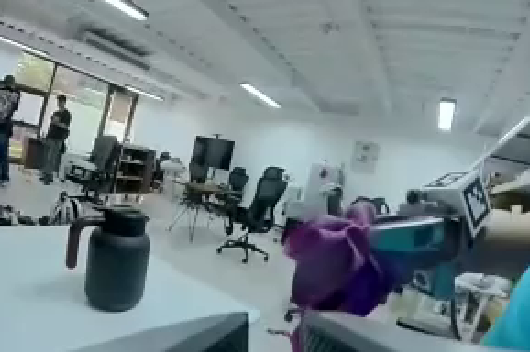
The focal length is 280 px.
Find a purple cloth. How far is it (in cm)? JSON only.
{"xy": [340, 274], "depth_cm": 27.8}
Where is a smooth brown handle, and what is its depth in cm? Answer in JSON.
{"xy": [79, 226], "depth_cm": 47.7}
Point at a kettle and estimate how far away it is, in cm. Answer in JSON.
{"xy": [120, 244], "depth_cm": 52.3}
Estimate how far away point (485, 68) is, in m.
2.580
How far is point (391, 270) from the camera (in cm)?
28.5
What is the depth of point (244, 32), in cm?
314.9
